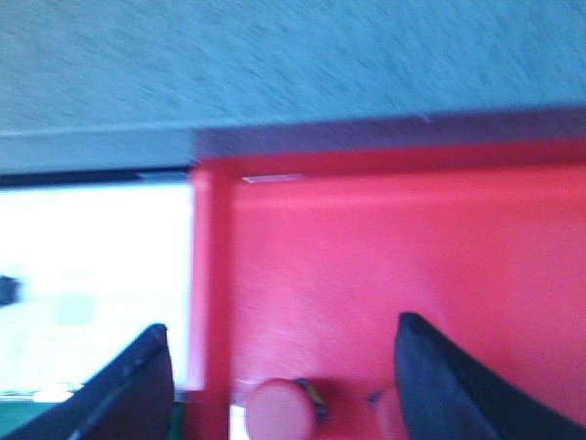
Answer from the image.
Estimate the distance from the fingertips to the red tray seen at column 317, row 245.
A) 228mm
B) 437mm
A
